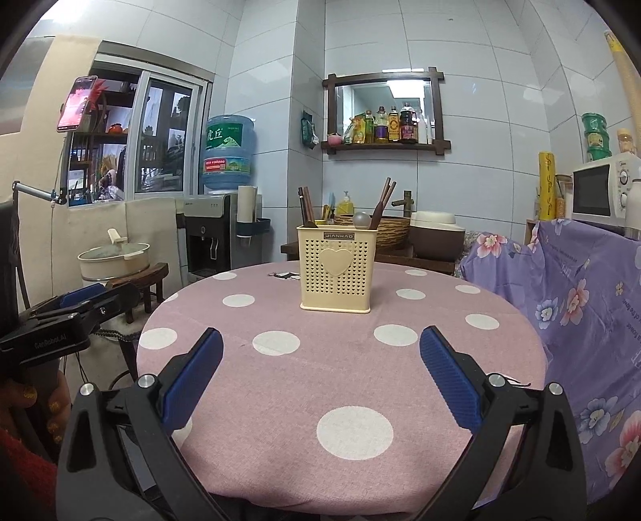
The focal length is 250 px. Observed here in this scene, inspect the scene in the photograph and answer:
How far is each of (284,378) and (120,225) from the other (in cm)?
108.3

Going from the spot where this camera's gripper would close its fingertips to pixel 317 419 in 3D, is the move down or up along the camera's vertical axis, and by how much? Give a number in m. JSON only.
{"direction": "down", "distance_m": 0.122}

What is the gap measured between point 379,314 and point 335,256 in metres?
0.139

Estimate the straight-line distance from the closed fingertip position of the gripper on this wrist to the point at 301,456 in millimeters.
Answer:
137

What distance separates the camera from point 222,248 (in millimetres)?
1093

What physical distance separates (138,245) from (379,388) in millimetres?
919

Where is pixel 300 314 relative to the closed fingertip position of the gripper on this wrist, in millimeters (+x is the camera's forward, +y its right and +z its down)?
(321, -39, 68)

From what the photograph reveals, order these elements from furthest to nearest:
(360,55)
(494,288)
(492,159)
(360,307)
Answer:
(360,55) → (492,159) → (494,288) → (360,307)

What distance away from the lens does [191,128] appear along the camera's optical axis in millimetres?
1140

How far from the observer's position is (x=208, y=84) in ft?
3.687

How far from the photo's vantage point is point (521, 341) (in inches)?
11.83

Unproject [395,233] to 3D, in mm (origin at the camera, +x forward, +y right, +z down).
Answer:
(1056, 328, -111)

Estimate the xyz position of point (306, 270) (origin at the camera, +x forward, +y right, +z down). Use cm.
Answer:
(45.6, -2.8, 2.2)

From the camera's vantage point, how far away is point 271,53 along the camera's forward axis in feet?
3.549

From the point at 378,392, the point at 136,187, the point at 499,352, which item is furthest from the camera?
the point at 136,187

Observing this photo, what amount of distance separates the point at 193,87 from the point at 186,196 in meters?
0.688

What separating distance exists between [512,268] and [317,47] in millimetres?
1754

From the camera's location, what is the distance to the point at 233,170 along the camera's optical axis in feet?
3.619

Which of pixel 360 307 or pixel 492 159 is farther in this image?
pixel 492 159

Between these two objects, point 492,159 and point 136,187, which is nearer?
point 136,187

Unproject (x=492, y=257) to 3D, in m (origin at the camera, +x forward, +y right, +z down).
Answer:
(0.779, 0.654, -0.003)

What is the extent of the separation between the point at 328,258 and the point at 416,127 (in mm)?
1139

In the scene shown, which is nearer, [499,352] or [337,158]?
[499,352]

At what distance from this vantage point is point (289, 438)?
17.9 cm

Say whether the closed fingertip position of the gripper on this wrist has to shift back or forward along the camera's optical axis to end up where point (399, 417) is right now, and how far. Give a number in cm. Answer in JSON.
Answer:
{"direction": "forward", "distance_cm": 7.2}

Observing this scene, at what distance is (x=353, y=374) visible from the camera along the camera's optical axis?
0.280 m

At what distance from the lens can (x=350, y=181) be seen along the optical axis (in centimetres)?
148.0
